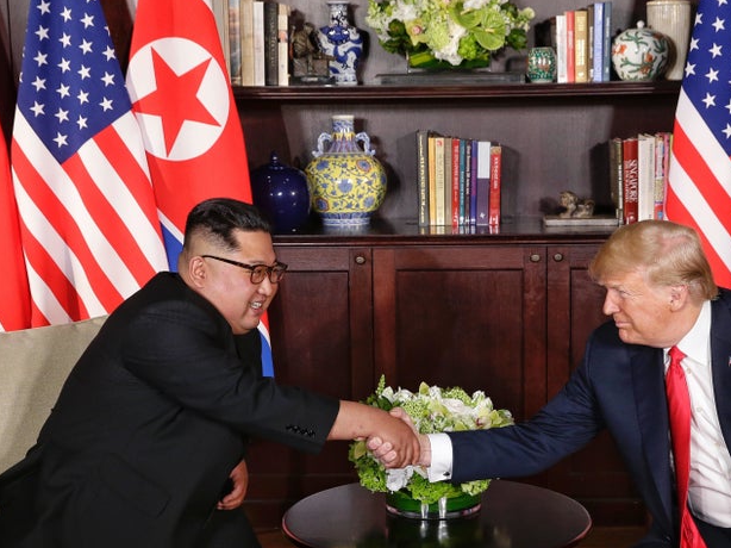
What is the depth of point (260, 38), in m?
4.273
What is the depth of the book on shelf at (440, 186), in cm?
442.2
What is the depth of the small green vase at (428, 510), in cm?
282.6
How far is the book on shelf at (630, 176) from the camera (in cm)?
430.9
